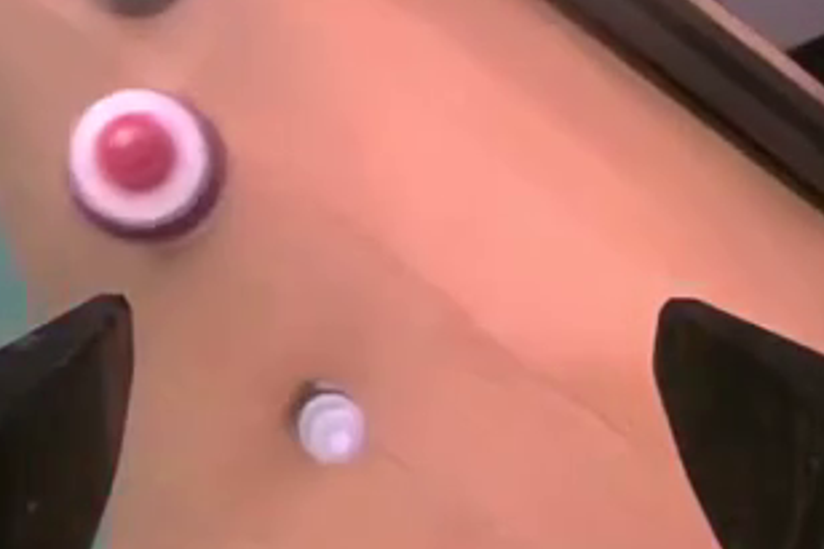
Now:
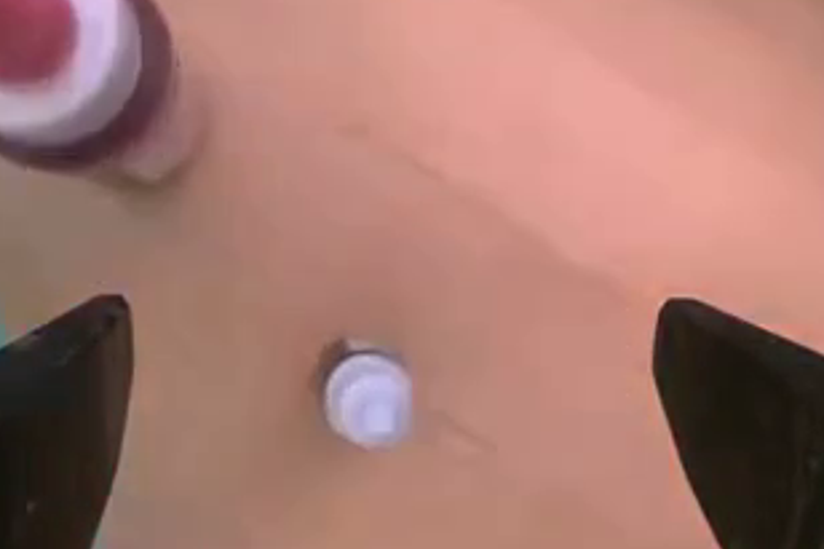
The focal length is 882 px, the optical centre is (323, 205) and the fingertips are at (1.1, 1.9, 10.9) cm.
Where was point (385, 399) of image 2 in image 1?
[345, 428]
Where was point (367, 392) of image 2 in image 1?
[332, 421]
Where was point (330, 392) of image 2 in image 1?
[303, 420]
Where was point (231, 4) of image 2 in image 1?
[253, 110]
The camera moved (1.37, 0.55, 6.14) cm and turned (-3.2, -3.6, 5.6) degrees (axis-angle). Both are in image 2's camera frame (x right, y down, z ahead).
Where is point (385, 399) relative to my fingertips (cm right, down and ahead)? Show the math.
In image 1: (345, 428)
Lens distortion: small
Without the rotation = (345, 428) rotated by (3.2, 3.6, -5.6) degrees = (419, 371)
Parallax in x = 419 - 385 = 34 px
Pixels from centre = 419 - 323 = 96 px
Depth = (focal length * move right - pixels from centre * move ahead) / parallax = (882 * 1.37 - 96 * 6.14) / 34 = (1208.34 - 589.44) / 34 = 618.9 / 34 = 18.2 cm
Right of the camera = (x - centre x) * depth / focal length = (385 - 323) * 18.2 / 882 = 1.3 cm
Down from the camera = (y - centre y) * depth / focal length = (399 - 205) * 18.2 / 882 = 4.0 cm
Offset = (right, down, depth) - fingertips = (1.3, 4.0, 18.2) - (1.1, 1.9, 10.9) = (0.2, 2.1, 7.3) cm
If I closed now, would that point be between the fingertips? no
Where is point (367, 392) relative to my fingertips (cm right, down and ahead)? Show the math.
In image 1: (332, 421)
Lens distortion: small
Without the rotation = (332, 421) rotated by (3.2, 3.6, -5.6) degrees = (406, 366)
Parallax in x = 406 - 367 = 39 px
Pixels from centre = 406 - 323 = 83 px
Depth = (focal length * move right - pixels from centre * move ahead) / parallax = (882 * 1.37 - 83 * 6.14) / 39 = (1208.34 - 509.62) / 39 = 698.72 / 39 = 17.9 cm
Right of the camera = (x - centre x) * depth / focal length = (367 - 323) * 17.9 / 882 = 0.9 cm
Down from the camera = (y - centre y) * depth / focal length = (392 - 205) * 17.9 / 882 = 3.8 cm
Offset = (right, down, depth) - fingertips = (0.9, 3.8, 17.9) - (1.1, 1.9, 10.9) = (-0.2, 1.9, 7.0) cm
If I closed now, would that point be between the fingertips? no
